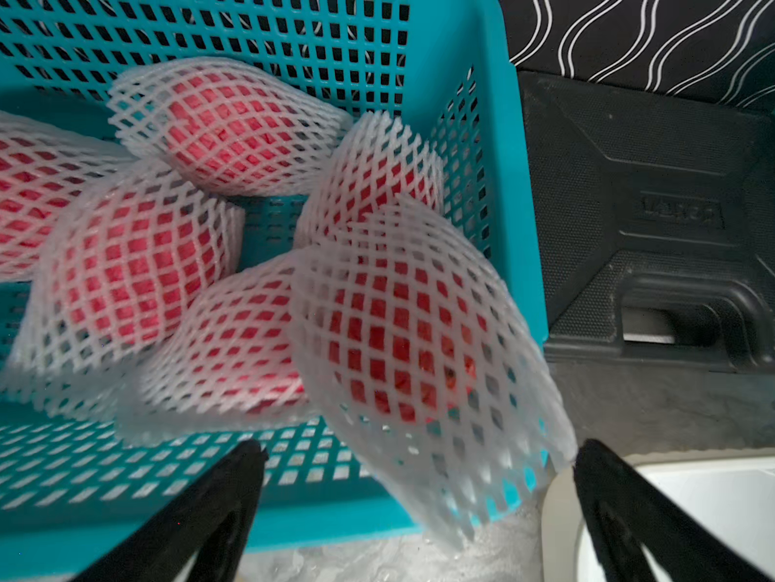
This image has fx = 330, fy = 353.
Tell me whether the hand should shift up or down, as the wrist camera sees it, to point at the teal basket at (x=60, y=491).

Down

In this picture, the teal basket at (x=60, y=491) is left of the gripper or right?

Left

